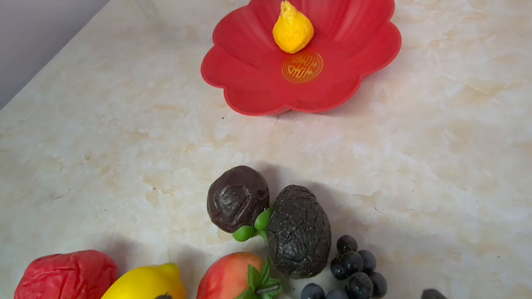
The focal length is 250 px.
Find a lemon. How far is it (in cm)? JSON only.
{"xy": [146, 282], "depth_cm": 20.7}
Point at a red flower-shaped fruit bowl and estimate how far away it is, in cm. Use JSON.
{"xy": [269, 81], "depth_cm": 36.6}
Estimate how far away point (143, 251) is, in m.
0.281
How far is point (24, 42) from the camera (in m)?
0.534
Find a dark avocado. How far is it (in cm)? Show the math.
Location: (297, 229)
Endpoints: (267, 236), (330, 226)
Size in the image = sqrt((330 - 267)^2 + (236 - 226)^2) = 64 px
True size ≈ 5.2 cm
Distance = focal length * true size / size in the image = 250 * 5.2 / 64 = 20.3 cm
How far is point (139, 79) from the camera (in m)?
0.435
